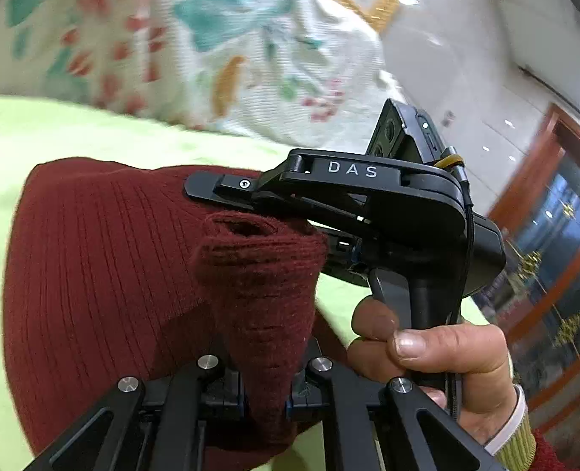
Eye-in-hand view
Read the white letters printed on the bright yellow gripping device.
The gripping device is black, not yellow, and the letters on it read DAS.
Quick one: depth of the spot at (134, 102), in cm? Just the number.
31.5
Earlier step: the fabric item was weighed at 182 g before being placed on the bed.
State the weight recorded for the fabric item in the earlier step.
182 g
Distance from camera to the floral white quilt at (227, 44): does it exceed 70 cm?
nope
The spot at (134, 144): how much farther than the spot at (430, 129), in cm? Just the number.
16.6
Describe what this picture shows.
A hand holds a black gripping device marked DAS that is pinching a dark red piece of fabric on a pale green sheet, with a white floral cloth behind it.
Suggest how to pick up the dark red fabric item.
Pinch a fold and lift gently.
